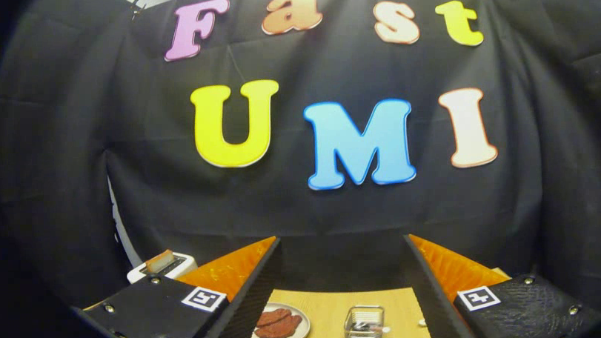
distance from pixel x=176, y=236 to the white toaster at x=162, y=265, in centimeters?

I'd say 31.7 centimeters.

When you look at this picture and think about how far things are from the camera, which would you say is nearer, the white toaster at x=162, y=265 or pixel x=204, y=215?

Pretty sure it's the white toaster at x=162, y=265.

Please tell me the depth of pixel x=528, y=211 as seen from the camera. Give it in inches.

The camera is 21.2 inches from pixel x=528, y=211.

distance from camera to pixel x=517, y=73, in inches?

It's 21.5 inches away.

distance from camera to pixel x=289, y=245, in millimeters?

The depth is 723 millimeters.

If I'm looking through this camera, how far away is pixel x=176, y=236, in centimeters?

That's 78.9 centimeters.

